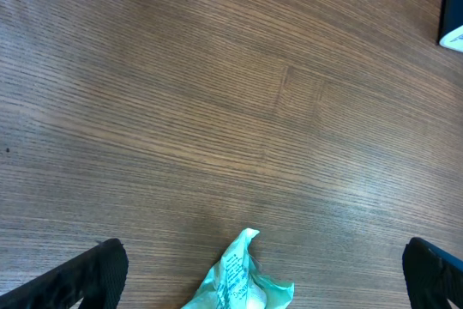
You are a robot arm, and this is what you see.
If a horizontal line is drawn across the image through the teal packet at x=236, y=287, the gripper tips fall above it.
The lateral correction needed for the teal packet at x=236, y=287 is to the left.
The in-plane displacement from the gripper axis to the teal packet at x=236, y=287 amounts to 20 mm to the left and 91 mm down.
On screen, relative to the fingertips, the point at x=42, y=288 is lower.
